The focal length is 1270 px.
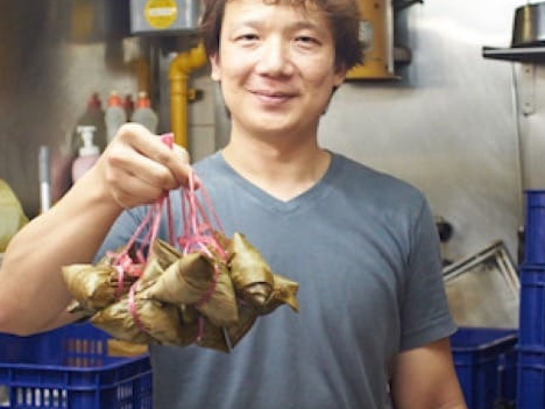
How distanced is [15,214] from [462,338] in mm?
1269

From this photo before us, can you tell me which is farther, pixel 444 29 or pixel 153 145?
pixel 444 29

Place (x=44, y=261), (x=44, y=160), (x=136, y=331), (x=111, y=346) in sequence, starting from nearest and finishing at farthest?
(x=136, y=331)
(x=44, y=261)
(x=111, y=346)
(x=44, y=160)

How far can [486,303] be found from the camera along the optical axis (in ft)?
12.3

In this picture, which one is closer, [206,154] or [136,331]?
[136,331]

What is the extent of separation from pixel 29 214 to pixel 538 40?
59.6 inches

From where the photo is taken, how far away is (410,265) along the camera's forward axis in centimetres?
195

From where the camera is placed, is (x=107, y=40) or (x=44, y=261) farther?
(x=107, y=40)

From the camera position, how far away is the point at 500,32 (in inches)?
148

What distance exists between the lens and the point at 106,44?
4010 mm

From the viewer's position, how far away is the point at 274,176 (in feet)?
6.28

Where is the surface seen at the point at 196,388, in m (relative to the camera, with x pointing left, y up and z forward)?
(0.11, -0.26, 1.80)

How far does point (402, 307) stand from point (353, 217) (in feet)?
0.53

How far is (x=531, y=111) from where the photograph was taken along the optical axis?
12.2 feet

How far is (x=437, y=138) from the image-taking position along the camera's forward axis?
12.7ft

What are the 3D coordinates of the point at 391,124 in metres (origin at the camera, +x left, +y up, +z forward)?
(-0.37, 0.25, 3.94)

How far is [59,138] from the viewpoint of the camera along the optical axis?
3812 millimetres

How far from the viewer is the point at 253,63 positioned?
1.84 metres

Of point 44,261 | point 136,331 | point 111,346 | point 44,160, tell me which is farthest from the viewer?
point 44,160

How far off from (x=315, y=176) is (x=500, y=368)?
1498 millimetres

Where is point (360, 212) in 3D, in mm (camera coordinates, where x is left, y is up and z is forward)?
(-132, -12, 1917)

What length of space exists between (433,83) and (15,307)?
235 cm

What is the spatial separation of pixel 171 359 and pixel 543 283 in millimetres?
1332
